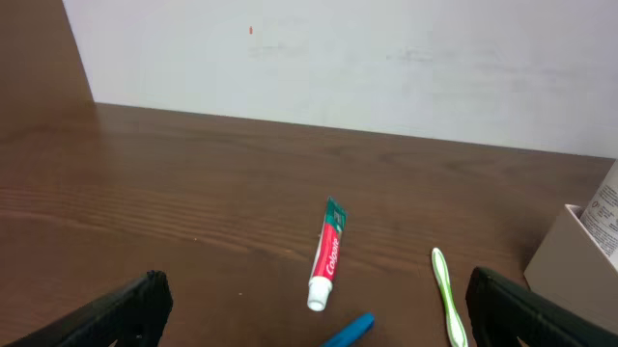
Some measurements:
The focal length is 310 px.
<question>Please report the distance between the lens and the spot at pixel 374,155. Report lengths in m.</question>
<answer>Approx. 0.535 metres.</answer>
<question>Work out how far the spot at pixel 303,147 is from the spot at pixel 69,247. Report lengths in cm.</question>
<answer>Approx. 34.9 centimetres.</answer>
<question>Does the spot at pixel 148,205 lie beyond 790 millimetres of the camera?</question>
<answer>Nope.</answer>
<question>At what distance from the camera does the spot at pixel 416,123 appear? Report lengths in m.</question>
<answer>Approx. 0.595 metres.</answer>
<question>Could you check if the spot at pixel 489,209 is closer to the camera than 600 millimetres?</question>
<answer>Yep.</answer>
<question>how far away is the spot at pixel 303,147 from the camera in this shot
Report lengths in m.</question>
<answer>Approx. 0.546 metres.</answer>
